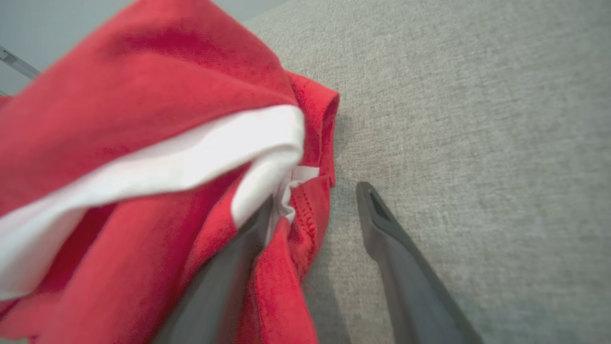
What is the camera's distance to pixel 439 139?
0.303 feet

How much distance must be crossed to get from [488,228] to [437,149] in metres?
0.032

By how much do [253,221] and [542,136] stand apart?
0.345 ft

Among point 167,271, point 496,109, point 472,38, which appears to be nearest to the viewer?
point 167,271

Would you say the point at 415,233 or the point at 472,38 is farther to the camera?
the point at 472,38

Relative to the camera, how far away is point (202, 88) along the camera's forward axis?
0.071m

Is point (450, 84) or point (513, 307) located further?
point (450, 84)

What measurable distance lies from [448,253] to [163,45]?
0.358ft

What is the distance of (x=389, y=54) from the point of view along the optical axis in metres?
0.126

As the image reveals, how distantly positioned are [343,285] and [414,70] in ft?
0.336

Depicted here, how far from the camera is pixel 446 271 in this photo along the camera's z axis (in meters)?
0.073

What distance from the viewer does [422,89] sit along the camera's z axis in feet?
0.349

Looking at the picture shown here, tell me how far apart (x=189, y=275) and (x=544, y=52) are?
6.15 inches

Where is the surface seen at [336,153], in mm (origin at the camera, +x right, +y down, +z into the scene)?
(14, -8, 109)

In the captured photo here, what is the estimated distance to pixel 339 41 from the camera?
15.1cm

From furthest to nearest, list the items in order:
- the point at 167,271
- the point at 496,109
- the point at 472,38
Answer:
the point at 472,38 → the point at 496,109 → the point at 167,271

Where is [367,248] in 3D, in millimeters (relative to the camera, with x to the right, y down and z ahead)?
(22, 28, 84)

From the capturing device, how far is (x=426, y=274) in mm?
64

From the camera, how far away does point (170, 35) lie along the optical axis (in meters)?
0.068

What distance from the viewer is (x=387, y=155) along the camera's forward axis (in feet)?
0.322

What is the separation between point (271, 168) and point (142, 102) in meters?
0.041

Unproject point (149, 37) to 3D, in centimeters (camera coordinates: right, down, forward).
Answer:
(-4.5, -3.8, 6.6)

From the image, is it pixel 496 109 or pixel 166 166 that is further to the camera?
pixel 496 109
